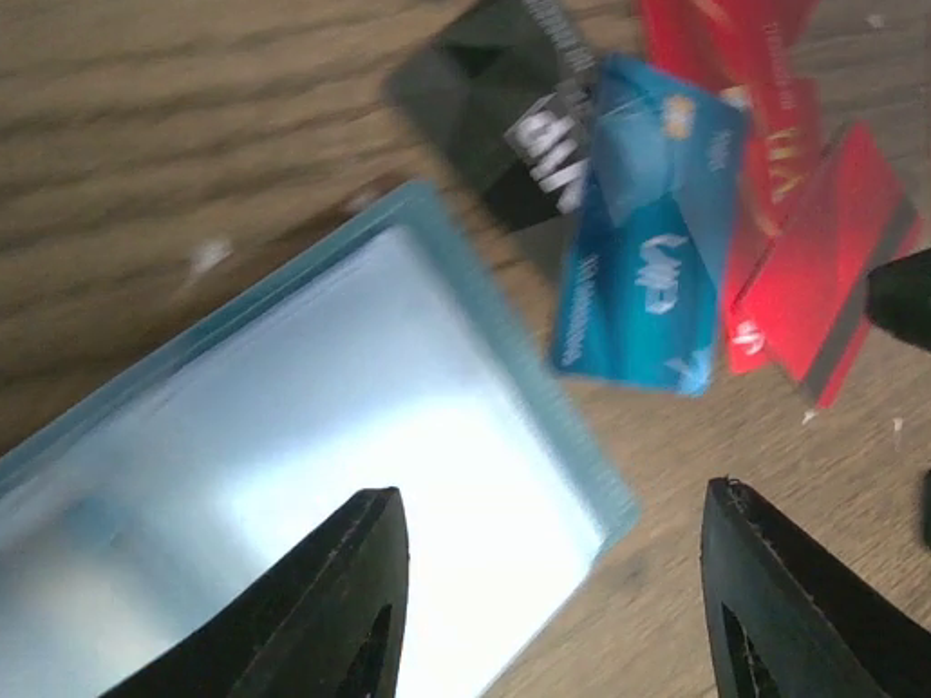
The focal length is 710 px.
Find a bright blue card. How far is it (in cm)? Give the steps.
Location: (649, 219)
Endpoints: (627, 384), (674, 78)
Size in the image = √((674 − 627)² + (384 − 78)²) = 310 px
Actual size ≈ 8.5 cm
Distance from the camera = focal length × actual size ÷ size in the image = 710 × 8.5 ÷ 310 = 19.5 cm
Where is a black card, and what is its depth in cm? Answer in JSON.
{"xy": [498, 94], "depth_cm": 17.1}
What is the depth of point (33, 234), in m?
0.12
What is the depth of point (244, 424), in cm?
13.1
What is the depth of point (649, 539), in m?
0.20
